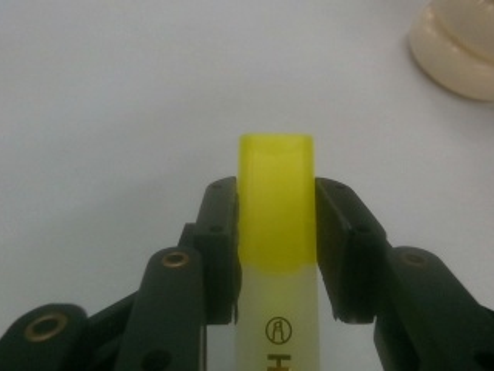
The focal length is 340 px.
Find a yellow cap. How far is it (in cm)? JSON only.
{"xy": [277, 173], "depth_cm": 9.4}
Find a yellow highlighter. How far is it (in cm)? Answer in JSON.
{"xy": [277, 337], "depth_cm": 8.3}
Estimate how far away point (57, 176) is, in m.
0.18
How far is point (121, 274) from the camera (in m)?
0.16
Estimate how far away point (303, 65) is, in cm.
25.0
